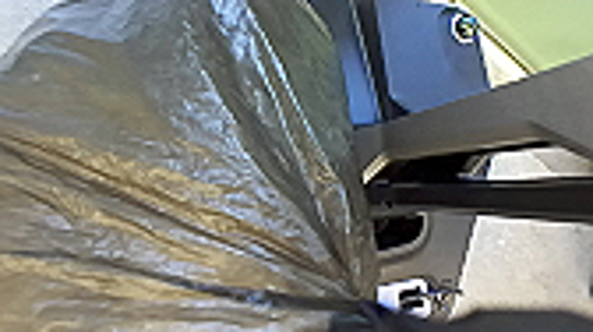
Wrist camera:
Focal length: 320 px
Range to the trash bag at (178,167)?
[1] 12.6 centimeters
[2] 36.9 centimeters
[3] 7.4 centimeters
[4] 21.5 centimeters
[1]
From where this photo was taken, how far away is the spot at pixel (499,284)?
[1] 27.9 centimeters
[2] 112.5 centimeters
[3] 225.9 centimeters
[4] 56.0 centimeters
[2]
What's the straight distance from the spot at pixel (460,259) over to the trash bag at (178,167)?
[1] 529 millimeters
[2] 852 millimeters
[1]
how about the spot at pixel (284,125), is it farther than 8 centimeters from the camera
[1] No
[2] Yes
[2]
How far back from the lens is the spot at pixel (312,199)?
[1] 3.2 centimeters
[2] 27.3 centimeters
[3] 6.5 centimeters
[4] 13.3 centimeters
[4]
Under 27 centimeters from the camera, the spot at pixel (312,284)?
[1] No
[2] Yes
[2]
